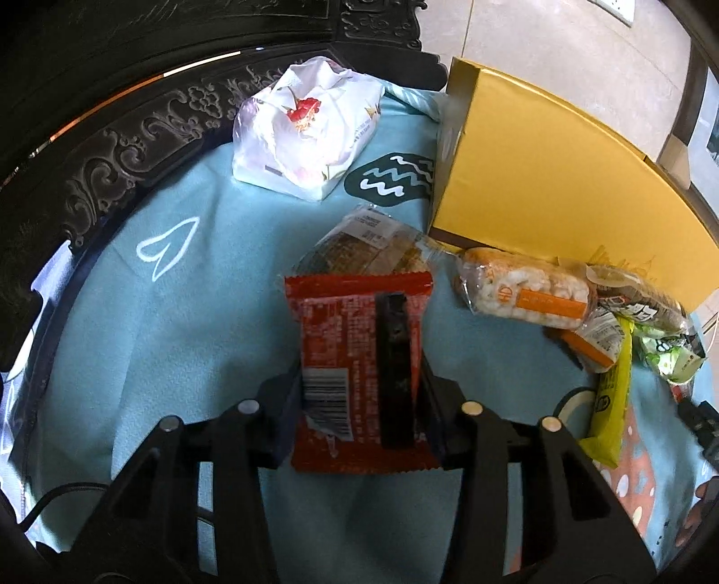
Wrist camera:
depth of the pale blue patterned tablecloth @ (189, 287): 13.1 centimeters
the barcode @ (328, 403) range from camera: 8.6 centimeters
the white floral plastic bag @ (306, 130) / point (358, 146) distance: 5.3 centimeters
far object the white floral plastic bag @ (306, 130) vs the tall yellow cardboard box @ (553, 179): the white floral plastic bag
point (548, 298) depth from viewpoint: 11.9 centimeters
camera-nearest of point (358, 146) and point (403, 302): point (403, 302)
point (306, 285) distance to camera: 9.7 centimeters
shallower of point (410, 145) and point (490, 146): point (490, 146)
